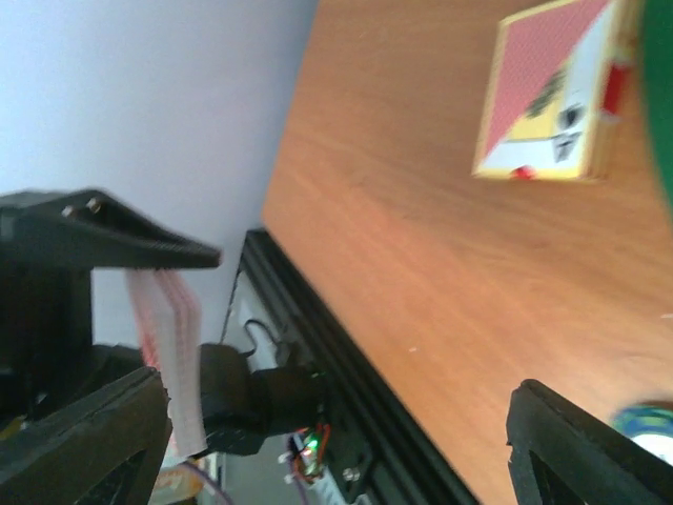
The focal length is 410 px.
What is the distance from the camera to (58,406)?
0.18 m

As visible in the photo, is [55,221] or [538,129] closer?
[55,221]

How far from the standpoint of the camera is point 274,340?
0.51 meters

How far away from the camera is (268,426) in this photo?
363 millimetres

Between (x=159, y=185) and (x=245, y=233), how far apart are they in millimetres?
145

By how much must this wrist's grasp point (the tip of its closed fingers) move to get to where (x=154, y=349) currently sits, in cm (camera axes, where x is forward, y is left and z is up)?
(5.6, 6.8, -0.2)

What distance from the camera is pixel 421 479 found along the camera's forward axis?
0.30 metres

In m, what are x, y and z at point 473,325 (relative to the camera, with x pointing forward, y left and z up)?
(0.264, -0.088, -0.047)

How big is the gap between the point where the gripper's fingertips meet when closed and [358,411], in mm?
290

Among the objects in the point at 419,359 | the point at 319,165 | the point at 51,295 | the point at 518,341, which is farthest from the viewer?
the point at 319,165

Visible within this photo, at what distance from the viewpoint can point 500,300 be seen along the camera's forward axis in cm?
24.9

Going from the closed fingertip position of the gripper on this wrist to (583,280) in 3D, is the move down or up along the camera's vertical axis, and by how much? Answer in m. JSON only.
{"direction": "up", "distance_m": 0.019}

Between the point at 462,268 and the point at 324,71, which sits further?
the point at 324,71

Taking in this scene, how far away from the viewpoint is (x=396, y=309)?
1.075 ft

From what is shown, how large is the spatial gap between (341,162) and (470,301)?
207 millimetres

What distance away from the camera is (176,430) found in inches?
5.92

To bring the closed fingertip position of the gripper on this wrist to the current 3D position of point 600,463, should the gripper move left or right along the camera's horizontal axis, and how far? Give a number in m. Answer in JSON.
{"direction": "right", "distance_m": 0.038}

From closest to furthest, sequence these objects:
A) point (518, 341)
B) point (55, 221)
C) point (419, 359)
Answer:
point (55, 221) → point (518, 341) → point (419, 359)

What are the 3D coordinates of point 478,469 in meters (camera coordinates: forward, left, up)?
(0.253, -0.088, -0.135)

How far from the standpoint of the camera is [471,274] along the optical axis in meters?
0.27

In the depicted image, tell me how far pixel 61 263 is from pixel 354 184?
271mm

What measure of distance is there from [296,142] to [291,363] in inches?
10.35

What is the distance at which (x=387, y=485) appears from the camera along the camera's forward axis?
1.070 feet

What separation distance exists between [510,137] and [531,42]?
0.05 m

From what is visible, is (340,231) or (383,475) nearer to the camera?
(383,475)

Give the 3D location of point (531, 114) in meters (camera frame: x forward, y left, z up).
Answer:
(0.217, -0.103, 0.073)

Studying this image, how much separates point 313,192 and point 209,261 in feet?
0.94
